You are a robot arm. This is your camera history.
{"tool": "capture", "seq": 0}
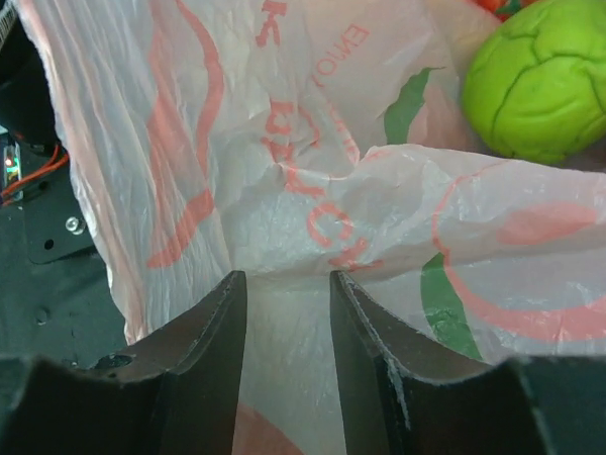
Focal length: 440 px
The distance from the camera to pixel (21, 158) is 27.2 centimeters.
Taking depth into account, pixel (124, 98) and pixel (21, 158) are 18.9 centimeters apart.
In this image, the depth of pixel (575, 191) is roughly 14.7 centimeters.
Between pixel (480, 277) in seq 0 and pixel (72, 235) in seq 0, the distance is 21.4 centimeters.
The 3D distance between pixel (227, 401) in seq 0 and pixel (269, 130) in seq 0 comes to 9.1 centimeters.
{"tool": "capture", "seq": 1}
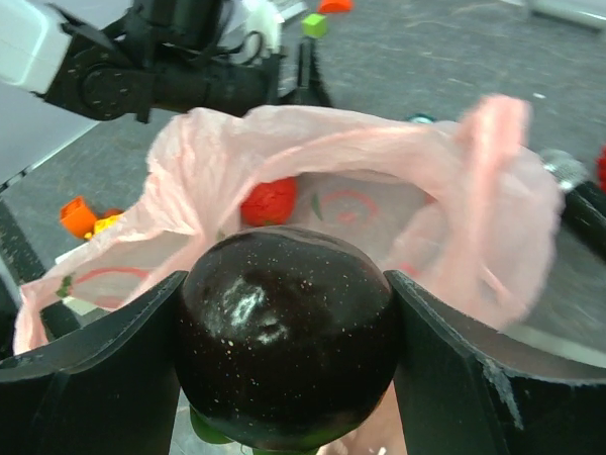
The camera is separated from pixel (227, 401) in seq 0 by 10.1 centimeters.
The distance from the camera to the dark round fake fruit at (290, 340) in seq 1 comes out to 9.8 centimeters.
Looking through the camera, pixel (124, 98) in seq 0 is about 13.1 centimeters away.
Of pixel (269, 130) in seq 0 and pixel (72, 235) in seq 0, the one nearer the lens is pixel (269, 130) in seq 0.
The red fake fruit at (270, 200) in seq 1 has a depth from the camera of 42.1 centimeters.
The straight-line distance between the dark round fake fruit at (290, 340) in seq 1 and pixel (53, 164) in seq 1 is 63.3 centimeters.
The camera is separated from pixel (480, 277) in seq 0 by 16.0 centimeters.
